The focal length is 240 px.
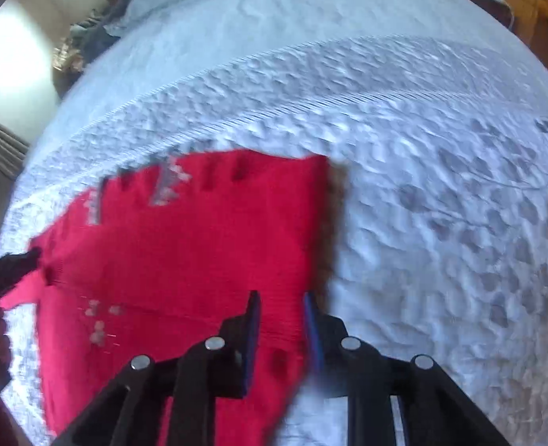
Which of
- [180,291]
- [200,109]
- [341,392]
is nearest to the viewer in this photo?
[341,392]

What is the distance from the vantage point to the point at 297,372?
135 millimetres

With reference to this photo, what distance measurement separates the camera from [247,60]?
0.31 metres

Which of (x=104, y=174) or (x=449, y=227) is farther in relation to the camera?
(x=104, y=174)

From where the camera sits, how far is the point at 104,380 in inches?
6.79

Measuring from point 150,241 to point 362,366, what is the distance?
224 millimetres

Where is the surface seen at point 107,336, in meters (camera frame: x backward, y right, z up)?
(-0.194, -0.180, -0.117)

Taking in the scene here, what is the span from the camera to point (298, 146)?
212mm

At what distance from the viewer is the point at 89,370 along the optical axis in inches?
7.13

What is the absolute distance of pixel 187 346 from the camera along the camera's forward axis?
0.17 m

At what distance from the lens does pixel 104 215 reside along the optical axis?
0.889 ft

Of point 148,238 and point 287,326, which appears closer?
point 287,326

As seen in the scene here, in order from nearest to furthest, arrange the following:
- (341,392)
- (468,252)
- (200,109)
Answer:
(341,392)
(468,252)
(200,109)

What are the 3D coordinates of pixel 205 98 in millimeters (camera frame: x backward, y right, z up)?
(-302, -97, 176)

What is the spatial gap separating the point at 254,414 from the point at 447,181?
22.7cm

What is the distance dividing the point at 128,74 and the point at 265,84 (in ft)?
1.55

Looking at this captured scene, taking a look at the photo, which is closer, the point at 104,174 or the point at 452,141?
the point at 452,141

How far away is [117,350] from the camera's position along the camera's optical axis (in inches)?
7.25

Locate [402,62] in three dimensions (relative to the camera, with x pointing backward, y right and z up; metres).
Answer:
(-0.221, 0.157, 0.202)

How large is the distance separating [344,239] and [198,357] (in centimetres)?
12.5

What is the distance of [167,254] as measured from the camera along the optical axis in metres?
0.21

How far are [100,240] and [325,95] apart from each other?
31.7 centimetres

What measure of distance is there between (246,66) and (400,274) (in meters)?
0.34
